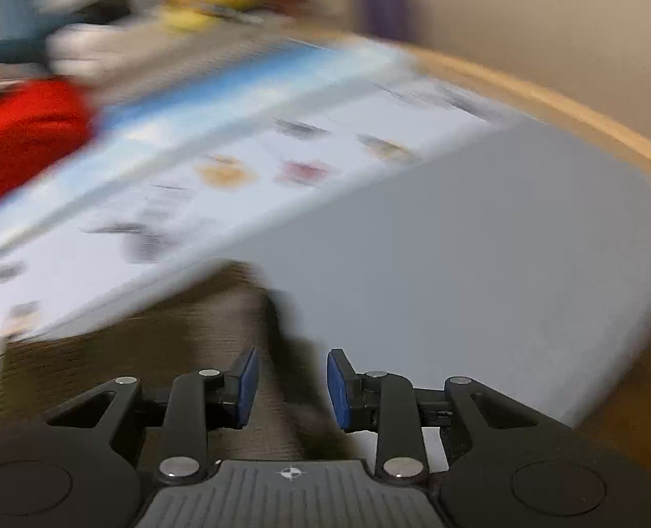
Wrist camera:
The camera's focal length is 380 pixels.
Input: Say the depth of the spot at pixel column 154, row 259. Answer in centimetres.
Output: 46 centimetres
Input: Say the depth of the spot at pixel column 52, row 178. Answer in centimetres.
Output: 74 centimetres
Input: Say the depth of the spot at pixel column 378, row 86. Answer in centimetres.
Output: 78 centimetres
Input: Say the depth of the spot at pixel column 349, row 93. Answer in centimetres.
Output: 77 centimetres
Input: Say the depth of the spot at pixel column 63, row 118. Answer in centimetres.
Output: 72 centimetres
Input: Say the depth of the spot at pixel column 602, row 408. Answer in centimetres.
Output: 23 centimetres
